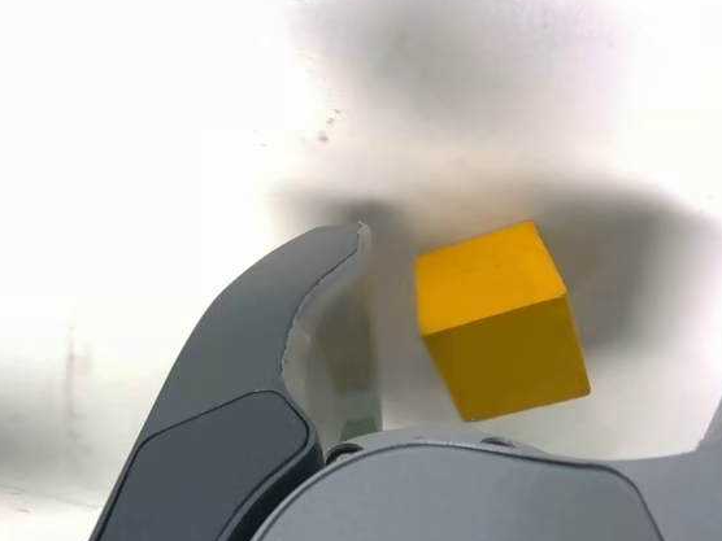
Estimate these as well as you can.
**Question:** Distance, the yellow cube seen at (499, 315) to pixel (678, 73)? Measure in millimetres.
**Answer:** ~80 mm

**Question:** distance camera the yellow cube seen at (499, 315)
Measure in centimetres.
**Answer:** ~12.7 cm

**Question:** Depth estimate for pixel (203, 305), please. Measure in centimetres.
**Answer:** ~18.5 cm

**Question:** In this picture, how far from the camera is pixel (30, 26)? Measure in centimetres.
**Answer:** ~13.4 cm

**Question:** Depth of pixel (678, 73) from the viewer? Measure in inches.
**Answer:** ~5.2 in

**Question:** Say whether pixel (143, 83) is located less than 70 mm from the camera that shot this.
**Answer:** no

